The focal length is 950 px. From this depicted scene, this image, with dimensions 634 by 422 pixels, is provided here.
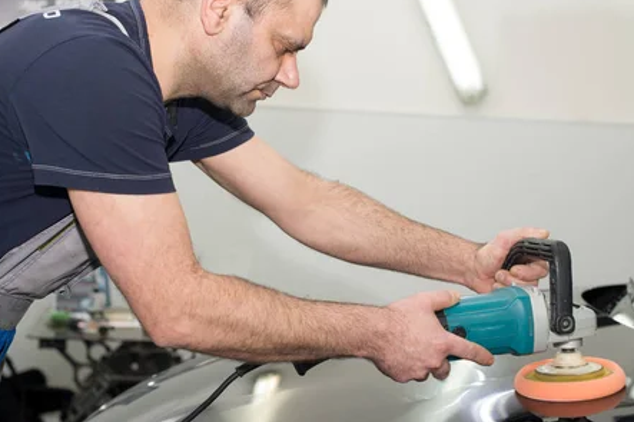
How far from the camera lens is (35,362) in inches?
170

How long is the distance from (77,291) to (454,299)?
2638 mm

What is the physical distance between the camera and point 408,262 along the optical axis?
2162 millimetres

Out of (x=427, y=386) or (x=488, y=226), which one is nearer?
(x=427, y=386)

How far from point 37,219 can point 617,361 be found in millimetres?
1073

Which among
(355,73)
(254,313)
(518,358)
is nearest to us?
(254,313)

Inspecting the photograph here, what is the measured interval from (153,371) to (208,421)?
2.17 metres

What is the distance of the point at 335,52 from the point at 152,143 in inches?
114

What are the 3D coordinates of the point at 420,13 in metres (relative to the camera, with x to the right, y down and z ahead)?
(0.47, -0.90, 4.30)

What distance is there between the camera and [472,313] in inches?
63.6

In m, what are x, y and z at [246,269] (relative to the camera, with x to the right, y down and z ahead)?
(-0.32, 0.27, 4.35)

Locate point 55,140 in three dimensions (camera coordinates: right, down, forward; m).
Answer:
(-0.40, -0.11, 1.44)

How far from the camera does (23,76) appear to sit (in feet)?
4.88

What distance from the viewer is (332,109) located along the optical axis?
4.32m

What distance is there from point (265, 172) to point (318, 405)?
65 centimetres

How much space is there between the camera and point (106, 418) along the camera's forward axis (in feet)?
6.35

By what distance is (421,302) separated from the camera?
160 cm

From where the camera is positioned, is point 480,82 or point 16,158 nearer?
point 16,158

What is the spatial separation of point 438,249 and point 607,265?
2.67 metres

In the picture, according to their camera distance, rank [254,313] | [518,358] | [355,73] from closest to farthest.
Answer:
[254,313], [518,358], [355,73]

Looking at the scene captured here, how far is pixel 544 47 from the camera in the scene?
441 cm

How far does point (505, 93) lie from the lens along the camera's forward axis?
14.5ft

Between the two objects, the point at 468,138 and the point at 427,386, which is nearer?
the point at 427,386
